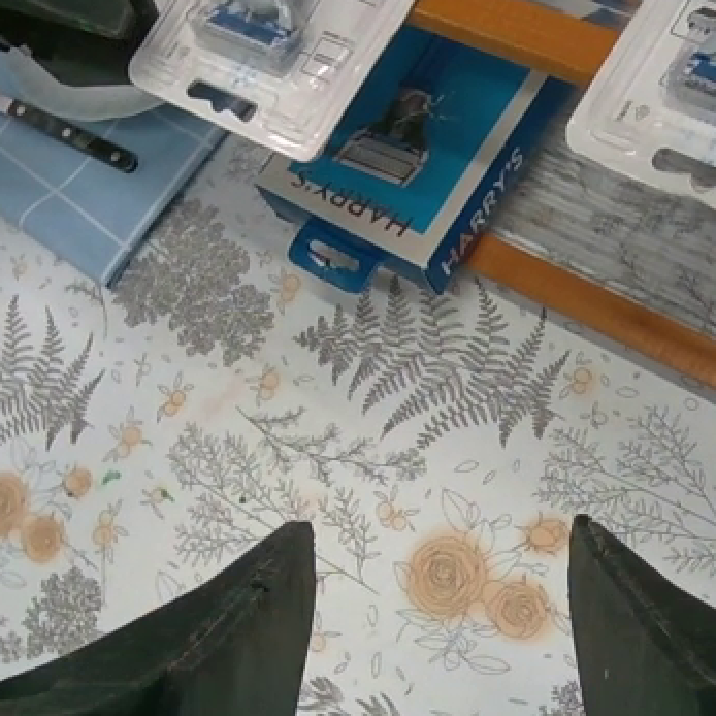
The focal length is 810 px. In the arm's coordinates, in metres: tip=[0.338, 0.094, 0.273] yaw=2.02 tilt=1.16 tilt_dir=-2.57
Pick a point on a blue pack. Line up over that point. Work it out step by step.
Blue pack: at (428, 153)
Going straight down, the gripper lands at: (585, 614)
Error right in the image ≈ -0.064 m
Error up in the image ≈ 0.223 m
Image right, in the arm's axes = (cos(yaw), sin(yaw)) = (cos(2.02), sin(2.02)) = (-0.434, 0.901)
Image up, in the arm's axes = (-sin(yaw), cos(yaw)) = (-0.901, -0.434)
Move = error right * image right + error up * image up = -0.064 * (-0.434, 0.901) + 0.223 * (-0.901, -0.434) = (-0.173, -0.154) m
New position = tip + move = (0.338, 0.094) + (-0.173, -0.154) = (0.165, -0.060) m
Length of the move = sqrt((-0.173)^2 + (-0.154)^2) = 0.232 m
Already lined up (within 0.02 m)? 0.232 >= 0.02, so no
